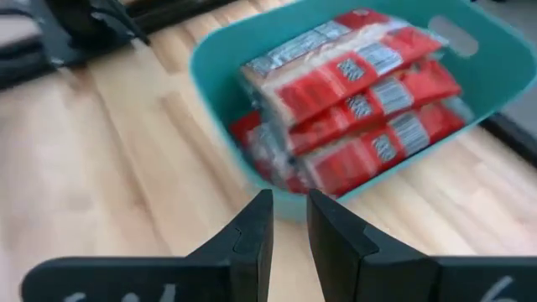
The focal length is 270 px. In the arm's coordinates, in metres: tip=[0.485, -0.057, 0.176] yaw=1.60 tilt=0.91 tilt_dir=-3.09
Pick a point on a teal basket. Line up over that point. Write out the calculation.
Teal basket: at (495, 74)
Spot straight below the gripper: (284, 267)
Offset right in the image ≈ 0.206 m
Offset up in the image ≈ 0.156 m
Image right, in the arm's axes = (cos(yaw), sin(yaw)) = (cos(1.60), sin(1.60)) = (-0.029, 1.000)
Image up, in the arm's axes = (-sin(yaw), cos(yaw)) = (-1.000, -0.029)
Move = offset right × image right + offset up × image up = 0.206 × (-0.029, 1.000) + 0.156 × (-1.000, -0.029) = (-0.162, 0.201) m
Goal = tip + move = (0.485, -0.057) + (-0.162, 0.201) = (0.323, 0.144) m
Distance to move = √((-0.162)² + 0.201²) = 0.258 m
Lined up to begin with (within 0.02 m)? 0.258 ≥ 0.02, so no
